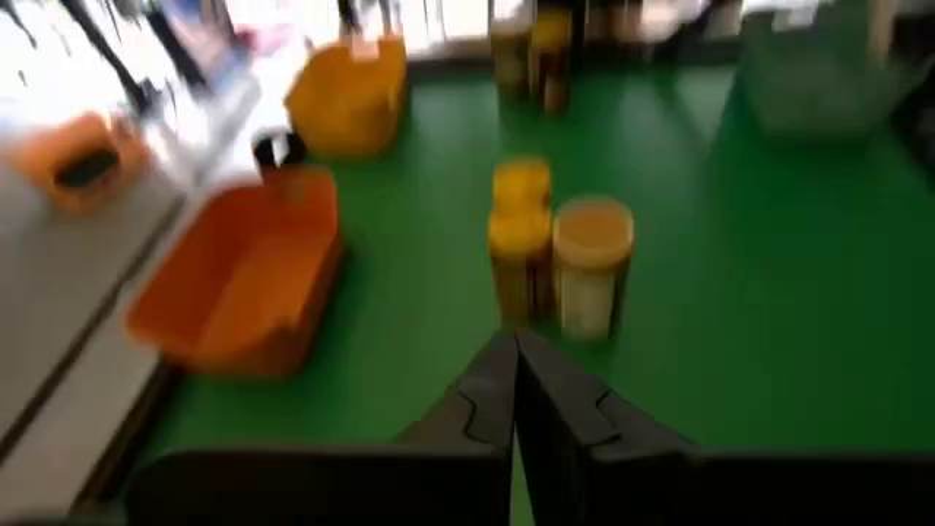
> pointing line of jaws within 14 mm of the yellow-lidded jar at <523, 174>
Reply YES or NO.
NO
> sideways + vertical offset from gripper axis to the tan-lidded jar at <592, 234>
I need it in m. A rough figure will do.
right 0.08, down 0.04
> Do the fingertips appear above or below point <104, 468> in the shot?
above
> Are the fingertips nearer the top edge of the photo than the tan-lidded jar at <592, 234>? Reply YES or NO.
NO
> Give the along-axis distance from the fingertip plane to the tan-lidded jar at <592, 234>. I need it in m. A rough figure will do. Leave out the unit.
0.24
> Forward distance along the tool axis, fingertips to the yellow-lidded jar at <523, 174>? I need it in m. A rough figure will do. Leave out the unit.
0.30
